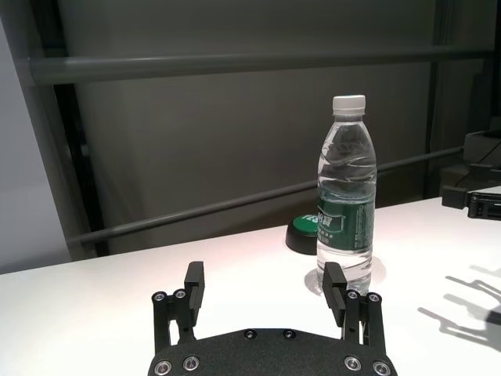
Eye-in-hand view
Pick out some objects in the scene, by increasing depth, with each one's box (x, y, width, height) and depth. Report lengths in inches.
1. clear plastic water bottle: [317, 96, 60, 199]; 12.1 in
2. green and black button: [286, 215, 32, 40]; 18.0 in

